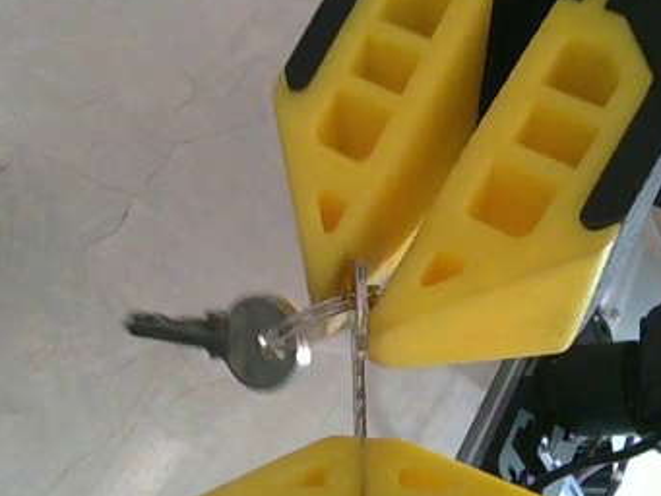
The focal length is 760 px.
(1) Pixel column 24, row 134 is how far from the camera?
Solution: Approx. 303 mm
(2) Report the depth value at pixel column 528, row 258.
Solution: Approx. 108 mm
(3) Need depth of pixel column 161, row 20 from the camera.
Solution: Approx. 362 mm
